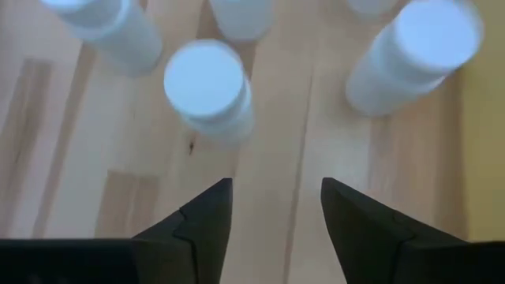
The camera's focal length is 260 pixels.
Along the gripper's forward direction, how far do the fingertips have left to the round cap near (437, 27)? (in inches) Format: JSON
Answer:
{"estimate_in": 1.0}
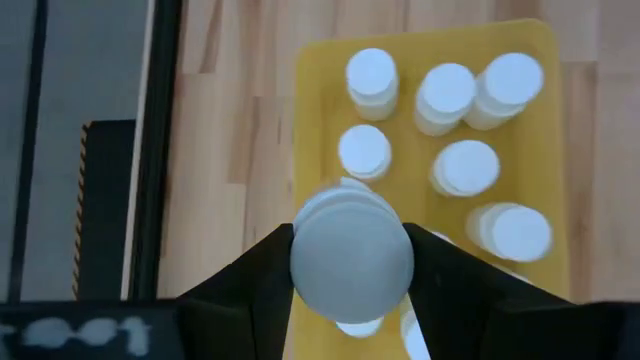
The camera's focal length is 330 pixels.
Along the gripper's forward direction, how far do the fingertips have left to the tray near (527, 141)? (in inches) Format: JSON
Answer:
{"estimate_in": 6.1}
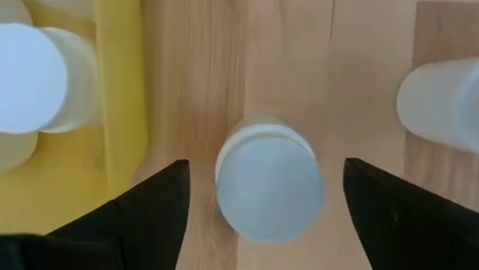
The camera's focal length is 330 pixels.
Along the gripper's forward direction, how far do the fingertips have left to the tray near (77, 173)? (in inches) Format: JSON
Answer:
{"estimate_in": 2.4}
